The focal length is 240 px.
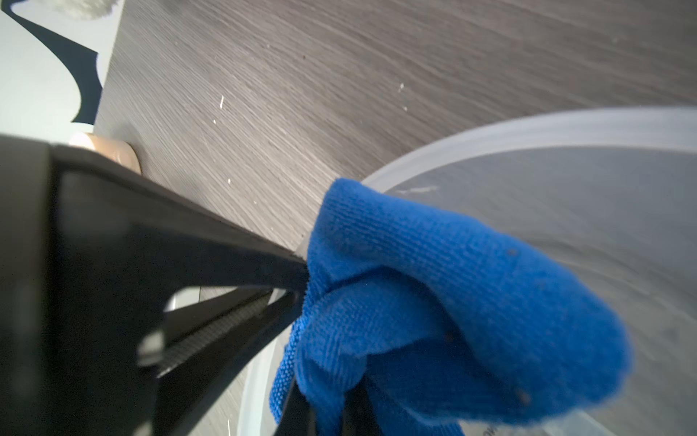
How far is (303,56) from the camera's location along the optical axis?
0.180m

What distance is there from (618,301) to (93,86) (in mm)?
644

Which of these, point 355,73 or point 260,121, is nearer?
point 355,73

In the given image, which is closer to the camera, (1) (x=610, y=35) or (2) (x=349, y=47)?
(1) (x=610, y=35)

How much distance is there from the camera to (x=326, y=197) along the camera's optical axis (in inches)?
2.78

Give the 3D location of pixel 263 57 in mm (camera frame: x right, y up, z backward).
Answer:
(-60, 123, -199)

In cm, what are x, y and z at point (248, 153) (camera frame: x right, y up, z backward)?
(-7.6, 5.2, -20.9)

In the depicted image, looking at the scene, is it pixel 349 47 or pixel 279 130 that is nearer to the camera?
pixel 349 47

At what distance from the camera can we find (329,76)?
0.169 meters

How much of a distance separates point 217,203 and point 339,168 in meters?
0.132

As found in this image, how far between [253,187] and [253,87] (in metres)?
0.078

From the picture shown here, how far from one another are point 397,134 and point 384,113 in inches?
0.61

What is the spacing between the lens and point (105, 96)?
36.7 centimetres

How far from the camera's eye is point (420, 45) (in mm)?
139

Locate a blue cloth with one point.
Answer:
(471, 302)

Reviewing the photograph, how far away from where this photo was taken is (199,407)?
0.067 meters

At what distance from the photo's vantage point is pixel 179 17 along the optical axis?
0.839 ft

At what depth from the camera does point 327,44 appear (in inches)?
6.65
